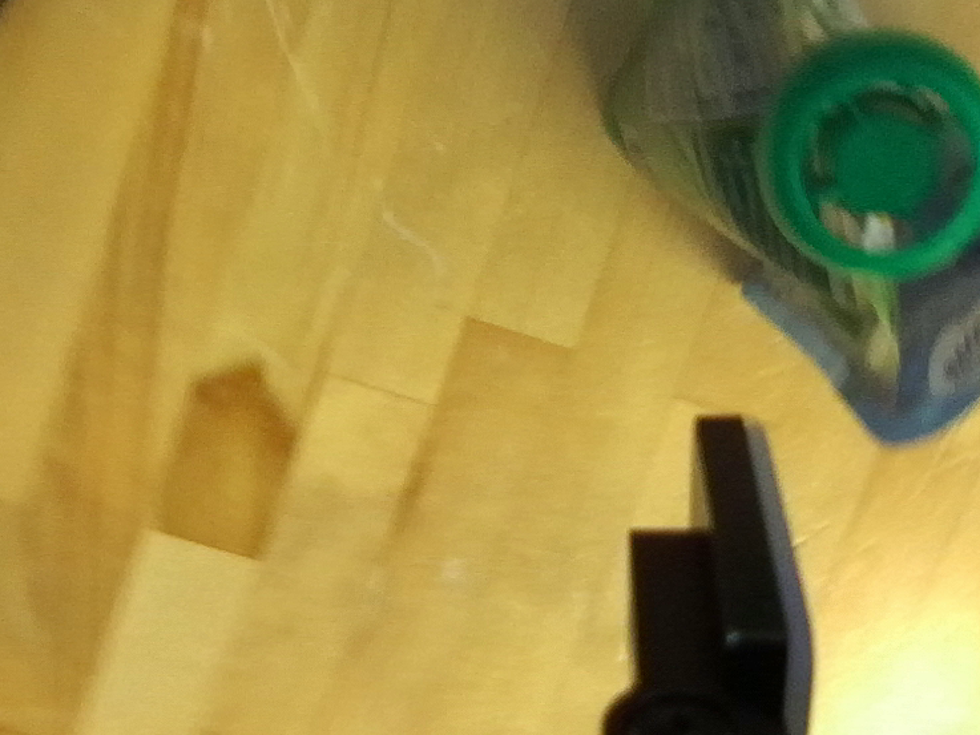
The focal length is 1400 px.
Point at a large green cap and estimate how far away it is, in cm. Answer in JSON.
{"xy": [884, 109], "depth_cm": 18.0}
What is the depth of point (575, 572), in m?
0.356
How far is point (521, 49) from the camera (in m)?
0.326
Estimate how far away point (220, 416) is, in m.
0.334
